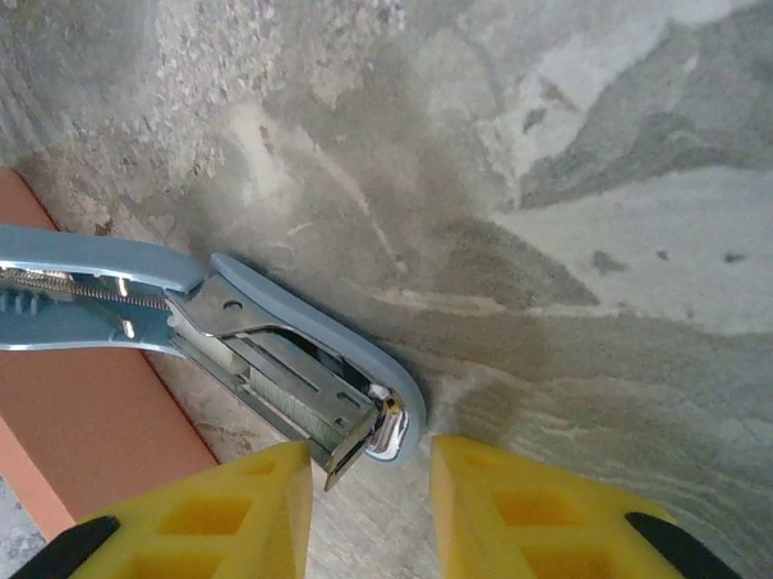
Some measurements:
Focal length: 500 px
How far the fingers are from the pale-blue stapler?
8.1 centimeters.
